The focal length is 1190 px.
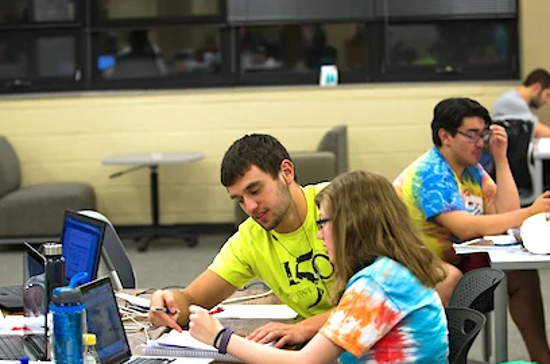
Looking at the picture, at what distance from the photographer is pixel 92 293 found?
2.75 m

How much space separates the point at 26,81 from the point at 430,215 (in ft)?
19.6

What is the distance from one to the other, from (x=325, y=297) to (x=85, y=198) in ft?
19.6

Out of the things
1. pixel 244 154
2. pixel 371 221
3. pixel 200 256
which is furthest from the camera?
pixel 200 256

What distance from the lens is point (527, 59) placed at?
9250 mm

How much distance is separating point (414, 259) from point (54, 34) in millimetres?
7395

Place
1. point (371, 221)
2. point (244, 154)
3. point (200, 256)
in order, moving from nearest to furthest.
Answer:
point (371, 221), point (244, 154), point (200, 256)

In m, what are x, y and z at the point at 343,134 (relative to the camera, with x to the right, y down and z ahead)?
(0.51, -0.36, 8.96)

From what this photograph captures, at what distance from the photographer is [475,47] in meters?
9.50

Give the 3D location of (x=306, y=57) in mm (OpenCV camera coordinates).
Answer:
(256, -1005, 9614)

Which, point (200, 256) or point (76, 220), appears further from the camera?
point (200, 256)

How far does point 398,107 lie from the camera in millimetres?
9288

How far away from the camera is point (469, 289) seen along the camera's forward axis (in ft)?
10.9

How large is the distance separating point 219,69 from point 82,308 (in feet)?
23.6

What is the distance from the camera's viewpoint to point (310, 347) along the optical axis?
8.81 feet

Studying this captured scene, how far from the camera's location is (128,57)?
31.9 feet

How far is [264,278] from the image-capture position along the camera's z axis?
3441 mm

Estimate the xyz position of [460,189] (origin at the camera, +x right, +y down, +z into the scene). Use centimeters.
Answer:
(70, 3, 450)

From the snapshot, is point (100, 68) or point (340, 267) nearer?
point (340, 267)

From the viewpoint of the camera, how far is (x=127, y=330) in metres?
3.27

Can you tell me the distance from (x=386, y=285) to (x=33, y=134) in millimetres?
7143

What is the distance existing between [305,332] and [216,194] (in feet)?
21.0

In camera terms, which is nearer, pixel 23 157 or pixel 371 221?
pixel 371 221
